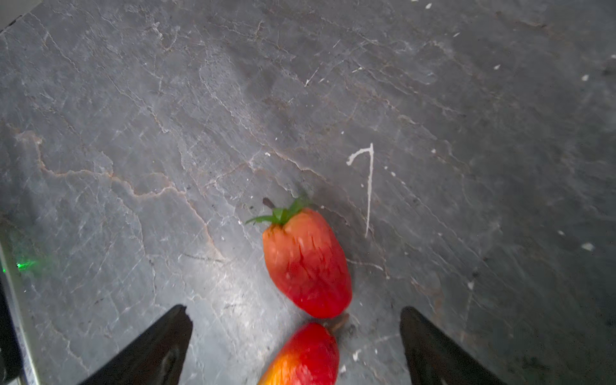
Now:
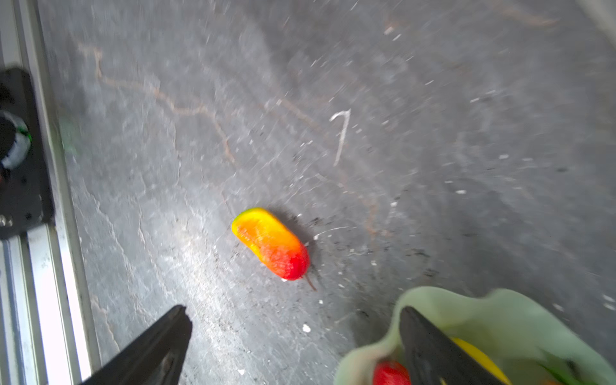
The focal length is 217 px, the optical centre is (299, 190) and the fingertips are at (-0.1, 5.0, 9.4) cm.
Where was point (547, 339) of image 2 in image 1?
out of view
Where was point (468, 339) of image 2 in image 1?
out of view
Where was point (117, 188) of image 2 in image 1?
[86, 317]
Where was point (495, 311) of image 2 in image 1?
out of view
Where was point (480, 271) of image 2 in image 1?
out of view
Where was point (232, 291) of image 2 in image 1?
out of view
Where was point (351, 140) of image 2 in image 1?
[384, 191]
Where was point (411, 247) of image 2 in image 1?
[514, 355]
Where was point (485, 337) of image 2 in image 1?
out of view
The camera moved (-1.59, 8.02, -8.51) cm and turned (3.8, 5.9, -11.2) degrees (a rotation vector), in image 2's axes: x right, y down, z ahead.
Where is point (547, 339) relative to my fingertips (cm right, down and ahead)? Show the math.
Same point in image 1: out of view, so can't triangulate
Depth ≈ 16.7 cm
Right of the camera ≈ 19.2 cm
Down from the camera ≈ 10.7 cm
From the fingertips = (right, down, depth) - fingertips = (19.2, 10.7, 16.7) - (-0.1, 5.0, 9.4) = (19.3, 5.7, 7.3) cm
If I closed now, would that point be between the fingertips? no
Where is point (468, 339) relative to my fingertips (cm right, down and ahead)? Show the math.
Same point in image 1: out of view, so can't triangulate
Depth ≈ 18.5 cm
Right of the camera ≈ 14.5 cm
Down from the camera ≈ 11.9 cm
From the fingertips = (right, down, depth) - fingertips = (14.5, 11.9, 18.5) - (-0.1, 5.0, 9.4) = (14.6, 6.9, 9.1) cm
If I closed now, would that point be between the fingertips? no
